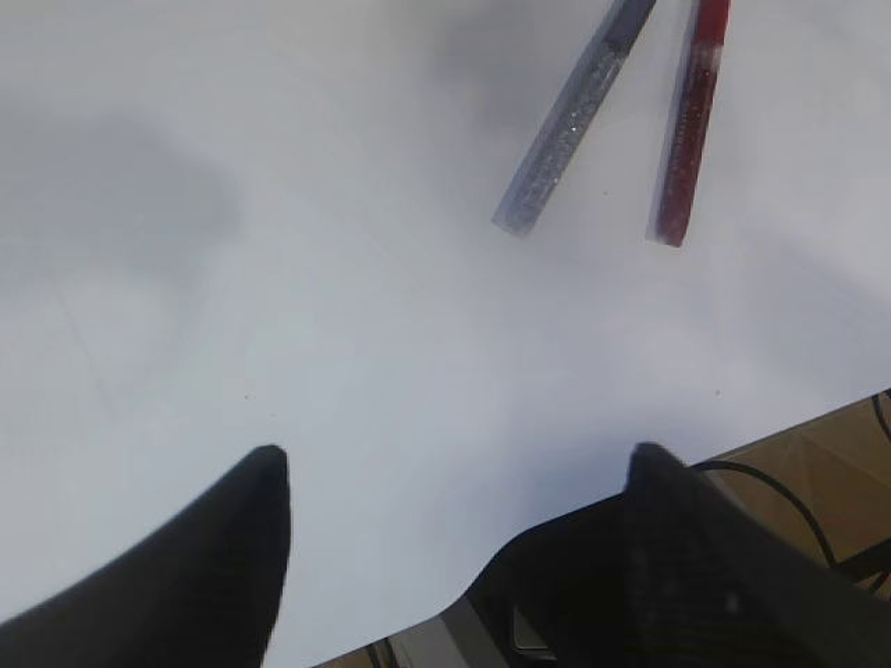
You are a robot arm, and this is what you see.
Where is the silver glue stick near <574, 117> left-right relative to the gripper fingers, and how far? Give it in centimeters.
From here, 5.6cm to the right.
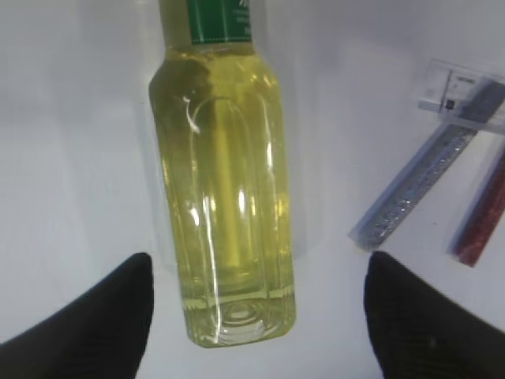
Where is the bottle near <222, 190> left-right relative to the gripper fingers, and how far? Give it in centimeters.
From here, 1.6cm to the left.
